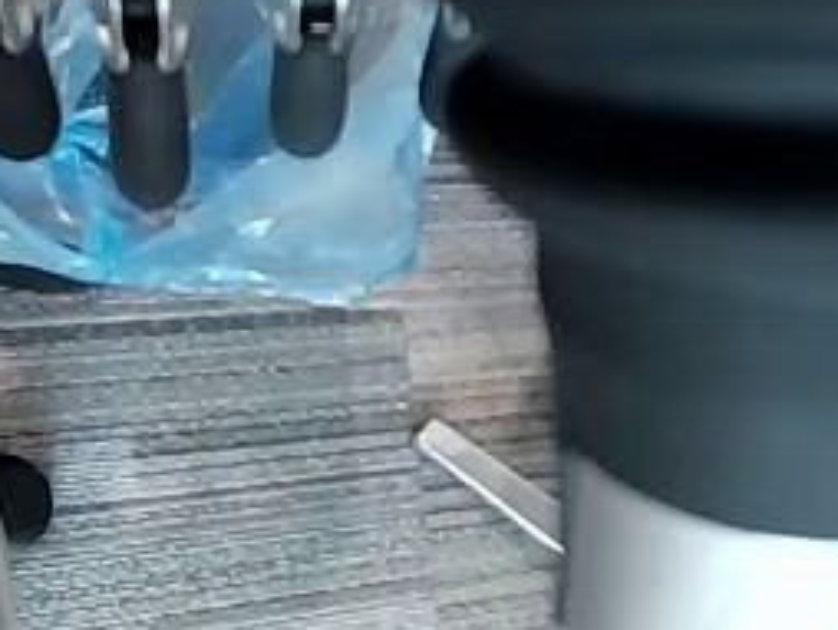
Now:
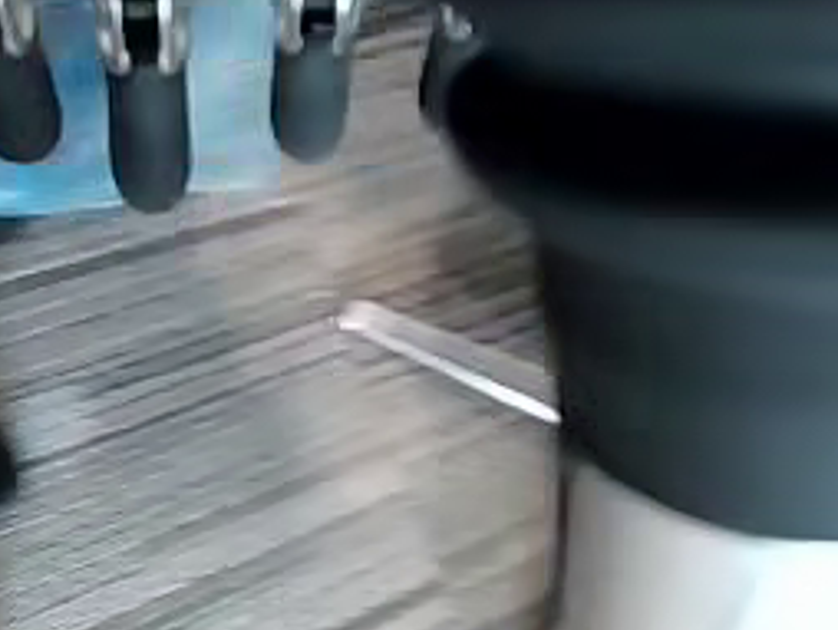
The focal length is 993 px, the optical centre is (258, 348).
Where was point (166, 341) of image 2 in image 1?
[229, 419]
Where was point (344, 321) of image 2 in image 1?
[417, 439]
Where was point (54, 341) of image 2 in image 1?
[121, 392]
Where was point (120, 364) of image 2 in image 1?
[179, 430]
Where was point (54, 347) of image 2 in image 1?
[119, 398]
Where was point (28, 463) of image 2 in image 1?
[63, 508]
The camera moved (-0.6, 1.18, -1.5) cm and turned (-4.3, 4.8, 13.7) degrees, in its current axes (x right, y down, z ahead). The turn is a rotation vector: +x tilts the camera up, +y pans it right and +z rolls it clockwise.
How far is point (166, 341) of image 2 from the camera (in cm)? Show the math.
Match in image 1: (229, 419)
Lens distortion: small
Without the rotation = (229, 419) rotated by (4.3, -4.8, -13.7) degrees = (155, 360)
Parallax in y = 360 − 341 = 19 px
Pixels from centre = 360 − 348 = 12 px
Depth = (focal length × move down − pixels from centre × move ahead) ÷ parallax = (993 × 1.18 − 12 × (-1.5)) ÷ 19 = (1171.74 − (-18)) ÷ 19 = 1189.74 ÷ 19 = 62.6 cm
